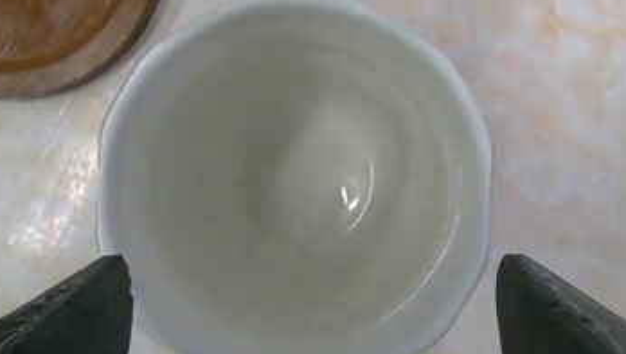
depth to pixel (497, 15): 27.9 cm.
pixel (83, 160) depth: 28.0 cm.
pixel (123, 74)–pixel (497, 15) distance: 13.6 cm.
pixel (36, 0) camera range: 27.3 cm.
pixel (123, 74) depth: 27.9 cm.
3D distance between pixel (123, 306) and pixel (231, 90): 7.6 cm.
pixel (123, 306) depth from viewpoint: 14.4 cm.
